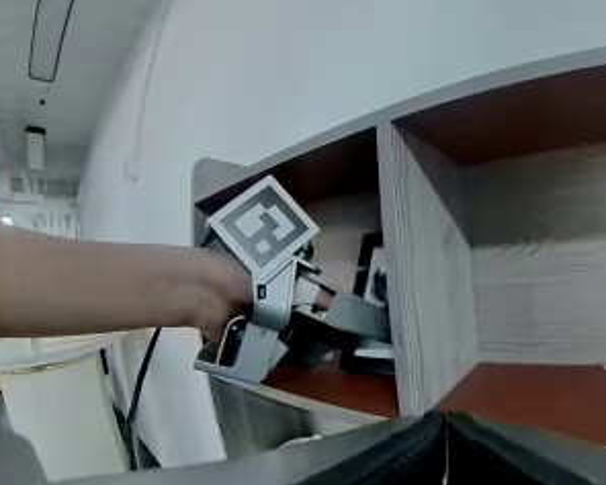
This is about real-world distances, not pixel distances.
distance point column 367, row 60 and point column 406, row 322
=> Around 14.4 in.
distance camera point column 518, row 338
=> Roughly 8.9 in from the viewpoint.
Give me the depth of point column 406, row 322.
=> Roughly 7.2 in.
